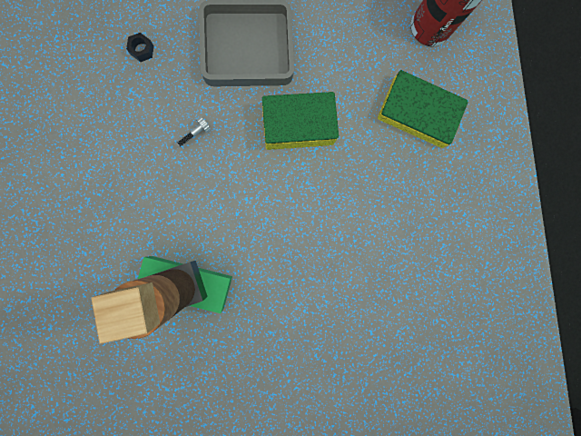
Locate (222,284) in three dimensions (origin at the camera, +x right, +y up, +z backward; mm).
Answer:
(-92, -91, -495)

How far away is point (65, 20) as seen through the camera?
0.540 m

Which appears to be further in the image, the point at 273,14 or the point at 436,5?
the point at 273,14

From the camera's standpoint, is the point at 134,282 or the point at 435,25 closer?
the point at 134,282

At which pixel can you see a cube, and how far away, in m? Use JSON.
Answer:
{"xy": [125, 312], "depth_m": 0.282}

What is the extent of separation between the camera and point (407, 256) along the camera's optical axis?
1.805ft

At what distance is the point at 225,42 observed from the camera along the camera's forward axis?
0.550 meters

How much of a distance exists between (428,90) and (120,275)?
1.728ft

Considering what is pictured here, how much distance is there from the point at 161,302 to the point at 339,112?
0.386 meters

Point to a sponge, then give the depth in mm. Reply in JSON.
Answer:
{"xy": [422, 109], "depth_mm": 539}

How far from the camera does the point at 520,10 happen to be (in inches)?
57.11

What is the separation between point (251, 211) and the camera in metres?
0.539

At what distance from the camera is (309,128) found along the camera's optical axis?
1.677 feet

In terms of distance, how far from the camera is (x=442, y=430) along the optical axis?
1.761ft

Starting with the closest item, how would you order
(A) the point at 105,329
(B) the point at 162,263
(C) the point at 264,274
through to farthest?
(A) the point at 105,329 → (B) the point at 162,263 → (C) the point at 264,274

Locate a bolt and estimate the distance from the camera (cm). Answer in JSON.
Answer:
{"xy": [195, 131], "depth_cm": 52.5}

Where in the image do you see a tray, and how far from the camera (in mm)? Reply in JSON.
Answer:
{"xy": [246, 43], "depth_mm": 552}

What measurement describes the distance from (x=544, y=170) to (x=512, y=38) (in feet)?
3.437

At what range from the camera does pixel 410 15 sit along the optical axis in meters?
0.575

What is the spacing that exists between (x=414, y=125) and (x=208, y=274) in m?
0.367

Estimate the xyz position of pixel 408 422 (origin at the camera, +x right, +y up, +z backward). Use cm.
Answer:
(17.5, -30.2, -53.4)
